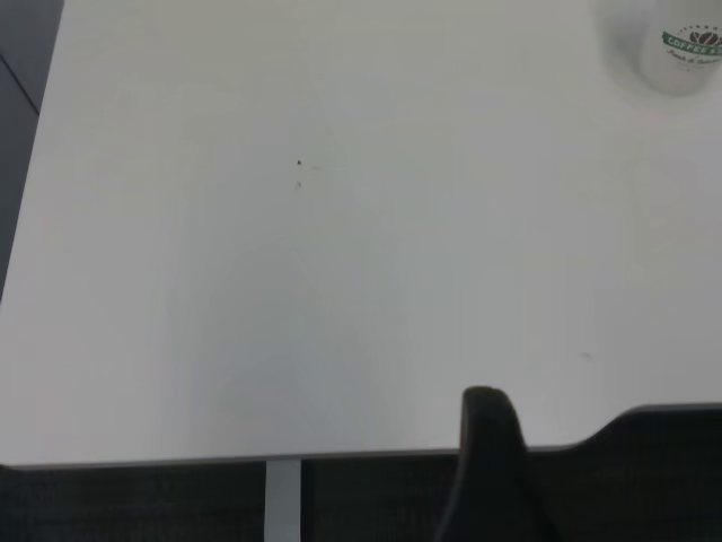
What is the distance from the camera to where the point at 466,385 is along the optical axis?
48.0 cm

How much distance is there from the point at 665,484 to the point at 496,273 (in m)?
0.887

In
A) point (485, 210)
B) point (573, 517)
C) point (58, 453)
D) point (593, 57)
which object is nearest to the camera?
point (58, 453)

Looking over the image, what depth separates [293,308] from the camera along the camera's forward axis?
0.507 meters

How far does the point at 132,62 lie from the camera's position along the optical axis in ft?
2.007

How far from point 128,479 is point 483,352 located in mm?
958

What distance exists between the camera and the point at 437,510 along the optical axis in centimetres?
121.2

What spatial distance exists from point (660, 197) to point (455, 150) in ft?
0.538

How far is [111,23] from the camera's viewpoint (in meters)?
0.632

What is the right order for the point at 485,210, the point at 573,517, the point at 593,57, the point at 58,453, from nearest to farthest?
1. the point at 58,453
2. the point at 485,210
3. the point at 593,57
4. the point at 573,517

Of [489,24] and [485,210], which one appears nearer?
[485,210]

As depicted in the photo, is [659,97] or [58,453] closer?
[58,453]

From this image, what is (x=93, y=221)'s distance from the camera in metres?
0.541

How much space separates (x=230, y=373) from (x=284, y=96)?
249 millimetres

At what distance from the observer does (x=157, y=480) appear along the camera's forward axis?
1240mm

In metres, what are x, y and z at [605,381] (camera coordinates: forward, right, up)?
(0.482, 0.164, -0.071)

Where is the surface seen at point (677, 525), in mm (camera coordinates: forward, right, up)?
(1186, 524, -419)

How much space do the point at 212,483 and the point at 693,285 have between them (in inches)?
37.67

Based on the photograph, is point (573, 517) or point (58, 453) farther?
point (573, 517)

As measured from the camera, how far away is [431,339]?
19.50 inches

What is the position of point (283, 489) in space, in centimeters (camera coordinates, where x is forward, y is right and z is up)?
(117.0, -14.3, -35.5)

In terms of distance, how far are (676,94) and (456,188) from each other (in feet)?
0.689

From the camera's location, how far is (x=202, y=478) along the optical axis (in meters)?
1.238
